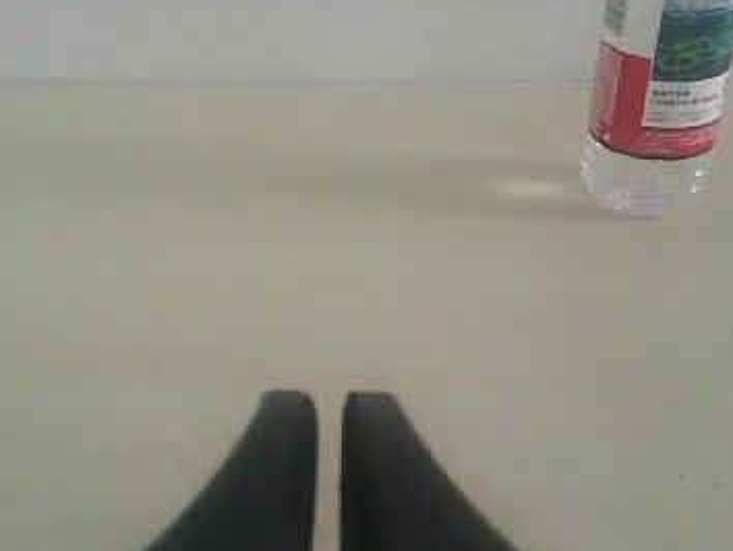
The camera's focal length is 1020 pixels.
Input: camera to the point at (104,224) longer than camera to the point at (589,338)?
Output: yes
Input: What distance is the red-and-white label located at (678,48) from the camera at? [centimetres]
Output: approximately 47.7 centimeters
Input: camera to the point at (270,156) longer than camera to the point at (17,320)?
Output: yes
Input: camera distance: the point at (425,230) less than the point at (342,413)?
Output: no
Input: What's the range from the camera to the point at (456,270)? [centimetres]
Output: approximately 49.2 centimeters
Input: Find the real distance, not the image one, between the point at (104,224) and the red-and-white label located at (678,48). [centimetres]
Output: approximately 29.8 centimeters
